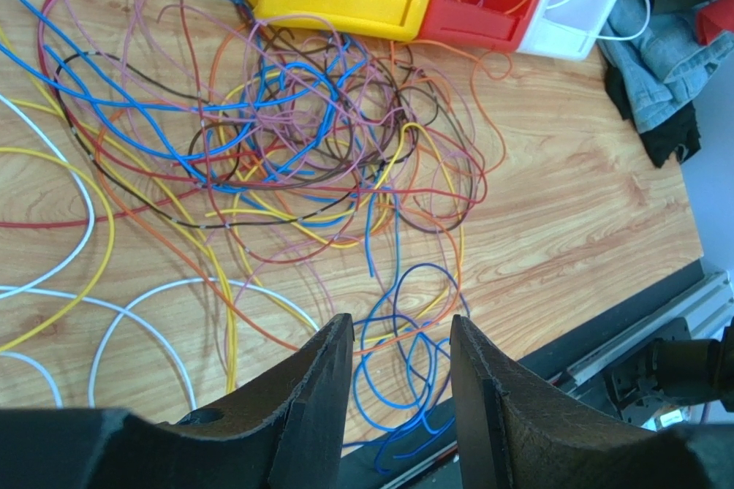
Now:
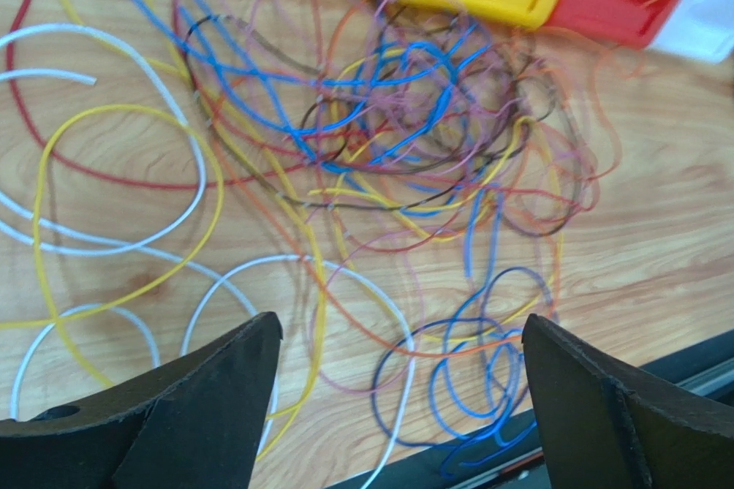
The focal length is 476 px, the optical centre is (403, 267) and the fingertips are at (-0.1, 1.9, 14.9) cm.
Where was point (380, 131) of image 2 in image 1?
[271, 149]
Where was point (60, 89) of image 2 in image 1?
out of view
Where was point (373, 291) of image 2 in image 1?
[284, 303]
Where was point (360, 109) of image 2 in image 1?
[247, 130]
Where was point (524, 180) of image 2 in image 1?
[419, 181]
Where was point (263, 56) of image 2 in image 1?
[141, 88]
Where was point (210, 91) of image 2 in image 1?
[89, 127]
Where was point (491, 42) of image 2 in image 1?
[368, 57]
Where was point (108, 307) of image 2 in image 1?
out of view
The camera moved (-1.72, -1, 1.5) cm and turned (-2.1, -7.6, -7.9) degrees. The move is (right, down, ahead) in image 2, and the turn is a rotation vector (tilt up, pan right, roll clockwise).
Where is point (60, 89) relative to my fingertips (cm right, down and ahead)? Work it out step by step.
In image 1: out of view, so can't triangulate
Estimated depth ≈ 19.6 cm
Right of the camera ≈ -14.3 cm
Down from the camera ≈ -7.4 cm
Offset = (right, down, depth) - fingertips = (-14.3, -7.4, 19.6) - (-0.1, 1.9, 14.9) = (-14.2, -9.3, 4.7) cm
Would the fingertips close on that exact spot? no
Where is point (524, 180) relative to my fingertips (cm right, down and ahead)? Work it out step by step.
In image 1: (419, 181)
Lens distortion: small
With the camera's turn undone = (419, 181) rotated by (2.1, 7.6, 7.9) degrees = (496, 169)
Shift in x = 496 - 524 = -28 px
Pixels from centre = 496 - 403 = 93 px
Depth = (focal length * move right - pixels from centre * move ahead) / shift = (476 * (-1.72) - 93 * 1.5) / (-28) = (-818.72 - 139.5) / (-28) = -958.22 / (-28) = 34.2 cm
Right of the camera = (x - centre x) * depth / focal length = (524 - 403) * 34.2 / 476 = 8.7 cm
Down from the camera = (y - centre y) * depth / focal length = (180 - 267) * 34.2 / 476 = -6.3 cm
Offset = (right, down, depth) - fingertips = (8.7, -6.3, 34.2) - (-0.1, 1.9, 14.9) = (8.8, -8.2, 19.3) cm
Would the fingertips close on that exact spot? no
